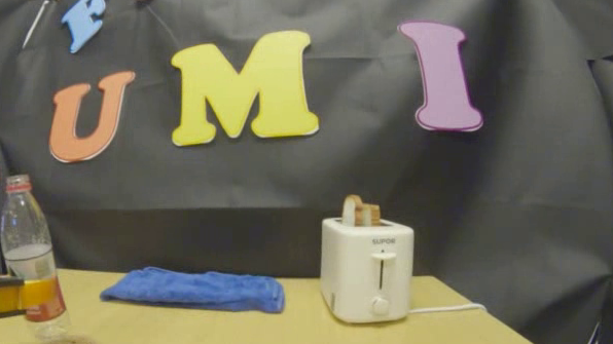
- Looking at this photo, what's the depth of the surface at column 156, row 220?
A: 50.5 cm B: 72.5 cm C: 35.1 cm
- B
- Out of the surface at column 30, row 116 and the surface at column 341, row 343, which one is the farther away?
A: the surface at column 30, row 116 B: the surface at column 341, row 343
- A
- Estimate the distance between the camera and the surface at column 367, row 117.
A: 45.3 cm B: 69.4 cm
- B
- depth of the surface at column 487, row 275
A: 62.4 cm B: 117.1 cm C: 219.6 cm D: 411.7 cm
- A
